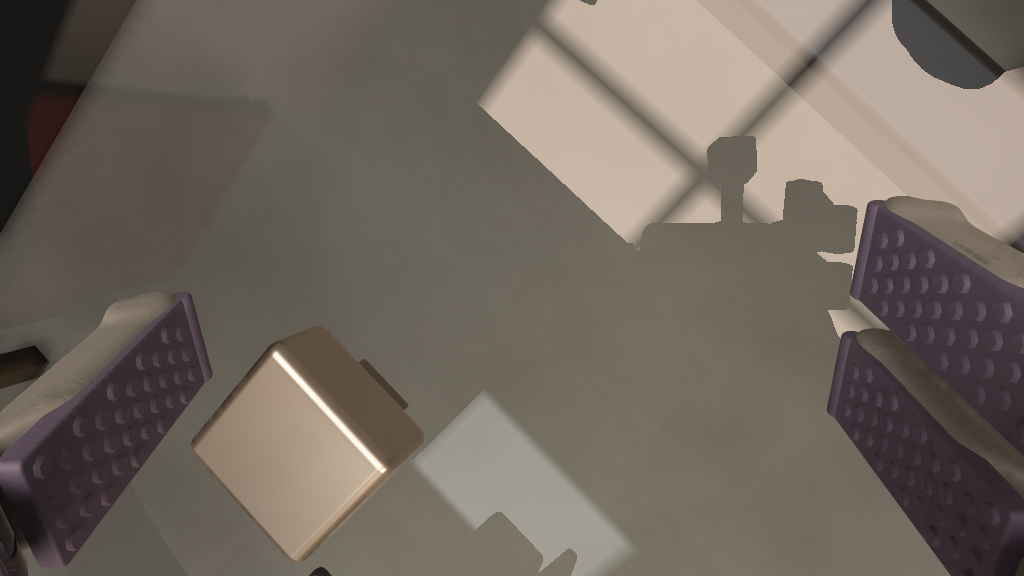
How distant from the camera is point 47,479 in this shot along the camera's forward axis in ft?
0.292

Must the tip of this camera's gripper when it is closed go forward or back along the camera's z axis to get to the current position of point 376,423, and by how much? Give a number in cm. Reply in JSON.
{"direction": "forward", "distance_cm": 7.4}

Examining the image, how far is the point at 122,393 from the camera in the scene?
0.105 metres

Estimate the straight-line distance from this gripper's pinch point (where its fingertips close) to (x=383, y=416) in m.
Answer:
0.094

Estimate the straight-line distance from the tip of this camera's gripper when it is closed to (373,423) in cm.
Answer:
9.1

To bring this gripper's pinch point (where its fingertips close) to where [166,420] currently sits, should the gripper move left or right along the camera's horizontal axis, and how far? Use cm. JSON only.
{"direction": "left", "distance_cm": 6.0}

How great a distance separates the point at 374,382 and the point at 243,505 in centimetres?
5.4

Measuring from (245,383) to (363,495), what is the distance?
1.90 inches

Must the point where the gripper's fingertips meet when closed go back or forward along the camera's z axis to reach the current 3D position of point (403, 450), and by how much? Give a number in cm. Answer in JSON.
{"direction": "forward", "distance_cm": 7.4}

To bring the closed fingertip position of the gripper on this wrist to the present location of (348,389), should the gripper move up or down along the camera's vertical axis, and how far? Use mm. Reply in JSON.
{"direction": "down", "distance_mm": 24}

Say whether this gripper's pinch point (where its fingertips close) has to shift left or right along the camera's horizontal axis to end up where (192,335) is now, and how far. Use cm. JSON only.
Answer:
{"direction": "left", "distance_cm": 6.1}

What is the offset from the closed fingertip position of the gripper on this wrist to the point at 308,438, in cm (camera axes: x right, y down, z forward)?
(-6.1, 3.7, 7.0)

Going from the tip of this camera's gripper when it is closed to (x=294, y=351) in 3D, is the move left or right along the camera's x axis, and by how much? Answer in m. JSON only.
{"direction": "left", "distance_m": 0.065}

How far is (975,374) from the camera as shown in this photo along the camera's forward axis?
0.094m

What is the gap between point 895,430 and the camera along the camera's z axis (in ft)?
0.374

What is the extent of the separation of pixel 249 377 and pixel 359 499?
0.048m

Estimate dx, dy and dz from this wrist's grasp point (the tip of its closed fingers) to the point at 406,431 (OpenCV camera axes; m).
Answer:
(-0.034, 0.038, 0.081)

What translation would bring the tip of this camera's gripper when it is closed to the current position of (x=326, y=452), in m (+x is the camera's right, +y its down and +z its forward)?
(-0.055, 0.041, 0.069)

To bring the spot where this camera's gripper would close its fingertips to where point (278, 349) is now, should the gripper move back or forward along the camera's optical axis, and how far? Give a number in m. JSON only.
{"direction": "forward", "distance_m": 0.070}

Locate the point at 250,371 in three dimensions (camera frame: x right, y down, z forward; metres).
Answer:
(-0.077, 0.025, 0.204)
